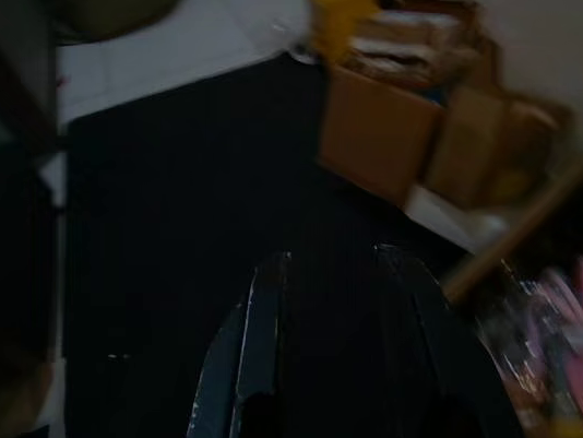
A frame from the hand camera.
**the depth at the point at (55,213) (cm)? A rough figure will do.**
111

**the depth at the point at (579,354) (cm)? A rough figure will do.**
44

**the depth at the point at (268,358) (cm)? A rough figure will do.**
7

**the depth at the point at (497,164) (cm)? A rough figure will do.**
77

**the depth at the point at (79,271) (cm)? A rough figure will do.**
98

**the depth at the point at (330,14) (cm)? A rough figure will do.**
121

